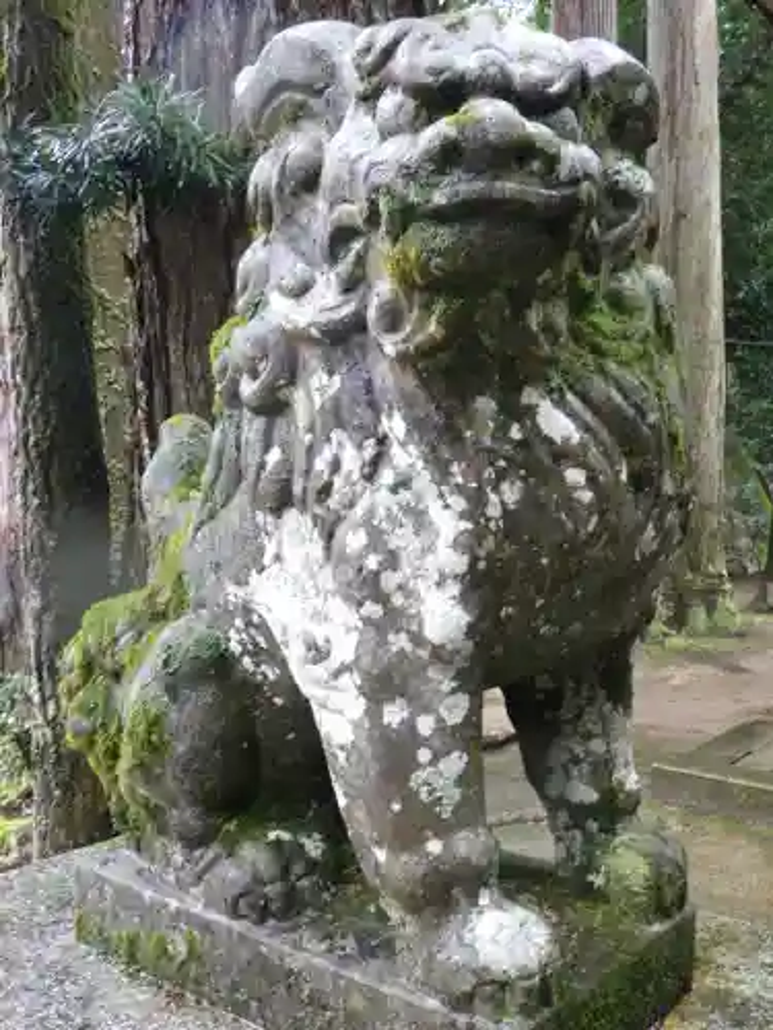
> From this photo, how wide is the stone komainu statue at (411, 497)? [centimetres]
43.8 cm, roughly.
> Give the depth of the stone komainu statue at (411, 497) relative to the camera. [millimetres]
I'd say 1599 mm.
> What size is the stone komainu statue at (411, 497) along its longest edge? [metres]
It's 0.800 m long.
